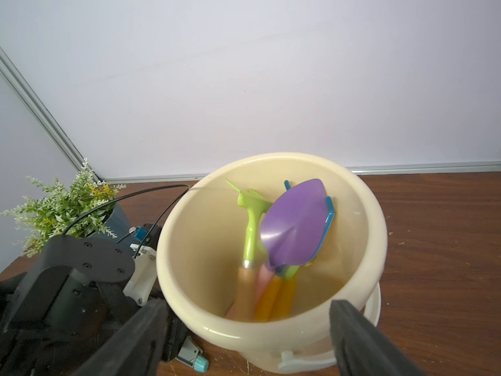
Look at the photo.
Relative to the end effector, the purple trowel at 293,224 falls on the right.
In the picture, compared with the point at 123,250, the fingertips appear lower.
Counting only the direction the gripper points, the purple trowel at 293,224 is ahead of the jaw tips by 0.16 meters.
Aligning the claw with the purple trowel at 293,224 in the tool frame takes 0.06 meters to the right and 0.07 meters down.
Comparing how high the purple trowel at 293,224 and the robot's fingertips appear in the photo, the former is higher.
